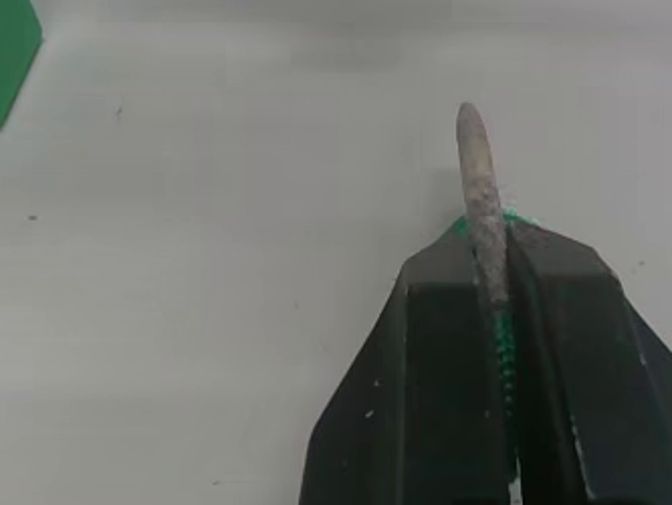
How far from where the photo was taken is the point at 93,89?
0.529 ft

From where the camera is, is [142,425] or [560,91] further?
[560,91]

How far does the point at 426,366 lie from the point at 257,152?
85mm

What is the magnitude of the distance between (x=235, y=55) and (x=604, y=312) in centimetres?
11.1

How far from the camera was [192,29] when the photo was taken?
17.0 centimetres

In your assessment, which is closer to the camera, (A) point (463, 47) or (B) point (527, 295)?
(B) point (527, 295)

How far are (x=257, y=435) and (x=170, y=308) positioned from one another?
0.085ft

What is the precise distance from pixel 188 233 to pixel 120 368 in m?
0.026

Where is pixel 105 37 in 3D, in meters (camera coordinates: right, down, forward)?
(-0.048, -0.045, 0.170)

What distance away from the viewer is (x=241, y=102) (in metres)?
0.155

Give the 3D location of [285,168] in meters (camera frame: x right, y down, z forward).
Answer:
(-0.009, -0.015, 0.144)

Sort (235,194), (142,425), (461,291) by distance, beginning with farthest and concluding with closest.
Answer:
(235,194) → (142,425) → (461,291)

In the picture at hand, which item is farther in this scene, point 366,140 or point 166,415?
point 366,140

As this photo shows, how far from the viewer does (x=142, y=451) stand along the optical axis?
11.5 cm

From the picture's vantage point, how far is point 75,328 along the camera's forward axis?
0.420ft

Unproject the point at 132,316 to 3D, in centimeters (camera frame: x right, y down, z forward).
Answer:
(-3.1, 1.0, 12.8)

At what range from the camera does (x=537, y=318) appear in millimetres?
74

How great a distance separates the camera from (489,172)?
106 millimetres

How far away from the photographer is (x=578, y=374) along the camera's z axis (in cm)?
6.7

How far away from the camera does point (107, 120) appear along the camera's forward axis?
156mm

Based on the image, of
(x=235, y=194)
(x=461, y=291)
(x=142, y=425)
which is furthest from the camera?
(x=235, y=194)
